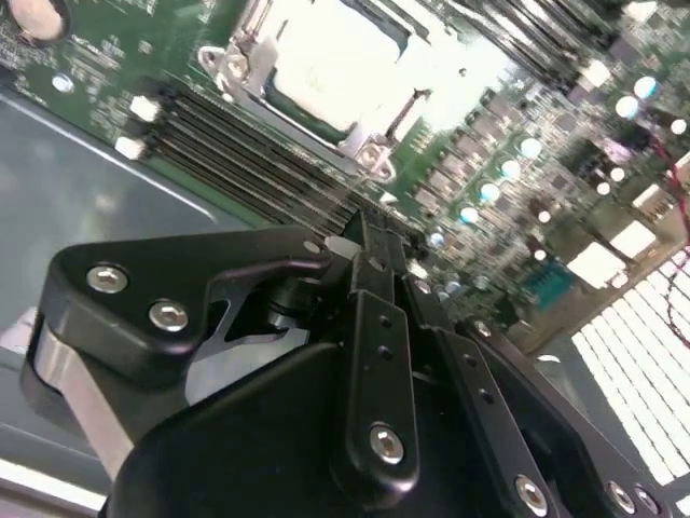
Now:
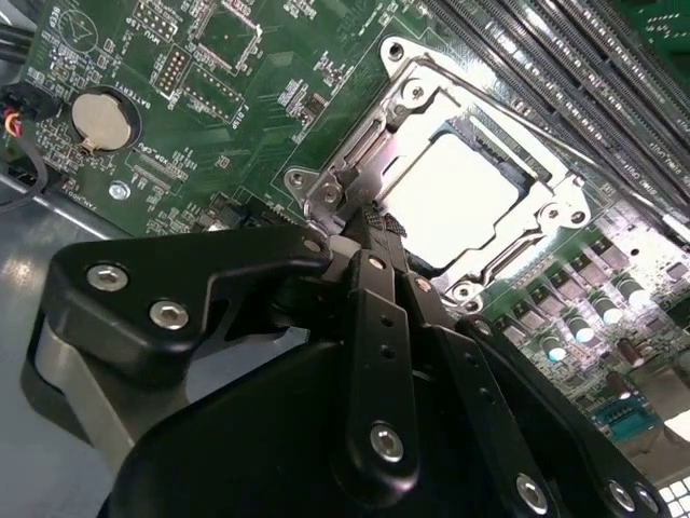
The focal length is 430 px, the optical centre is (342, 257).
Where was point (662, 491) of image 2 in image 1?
[575, 336]
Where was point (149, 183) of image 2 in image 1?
[86, 74]
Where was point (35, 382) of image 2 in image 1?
on the gripper
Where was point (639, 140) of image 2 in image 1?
out of view
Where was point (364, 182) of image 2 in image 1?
[263, 50]
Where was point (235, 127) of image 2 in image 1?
[149, 12]
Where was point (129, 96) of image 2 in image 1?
out of view
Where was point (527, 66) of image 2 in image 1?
out of view
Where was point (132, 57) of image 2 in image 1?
out of view
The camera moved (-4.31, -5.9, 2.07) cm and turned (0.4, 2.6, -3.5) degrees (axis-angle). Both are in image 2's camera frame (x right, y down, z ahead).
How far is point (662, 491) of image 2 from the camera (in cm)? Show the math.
In image 1: (575, 336)
Lens distortion: small
Corrected for the turn = (575, 336) rotated by (-0.4, -2.6, 3.5) degrees = (545, 350)
Parallax in y = 350 − 491 = -141 px
Pixels from centre = 350 − 257 = 93 px
Depth = (focal length × move down − pixels from centre × move ahead) ÷ parallax = (430 × (-5.9) − 93 × 2.07) ÷ (-141) = (-2537 − 192.51) ÷ (-141) = -2729.51 ÷ (-141) = 19.4 cm
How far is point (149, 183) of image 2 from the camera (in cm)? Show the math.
In image 1: (86, 74)
Lens distortion: small
Corrected for the turn = (86, 74) rotated by (-0.4, -2.6, 3.5) degrees = (72, 56)
Parallax in y = 56 − 183 = -127 px
Pixels from centre = 56 − 257 = -201 px
Depth = (focal length × move down − pixels from centre × move ahead) ÷ parallax = (430 × (-5.9) − (-201) × 2.07) ÷ (-127) = (-2537 − (-416.07)) ÷ (-127) = -2120.93 ÷ (-127) = 16.7 cm
